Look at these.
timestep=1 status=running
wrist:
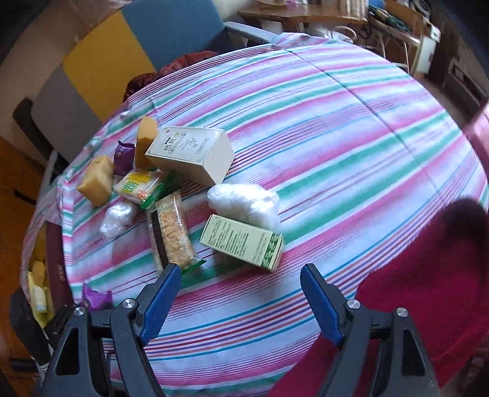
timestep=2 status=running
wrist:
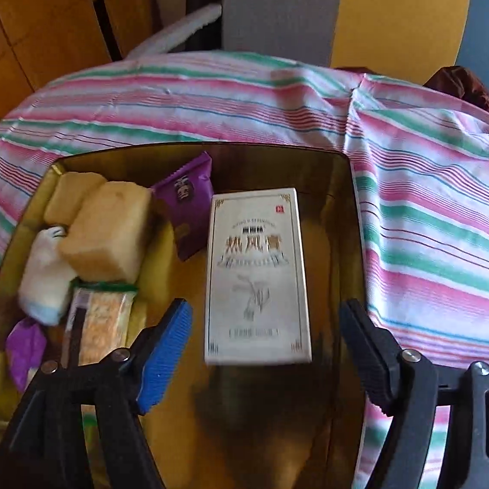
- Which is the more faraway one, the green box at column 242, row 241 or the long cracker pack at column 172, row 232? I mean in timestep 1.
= long cracker pack
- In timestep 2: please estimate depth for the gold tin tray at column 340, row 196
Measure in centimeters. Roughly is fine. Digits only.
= 18
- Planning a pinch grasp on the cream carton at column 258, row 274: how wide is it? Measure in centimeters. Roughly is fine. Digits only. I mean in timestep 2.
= 5
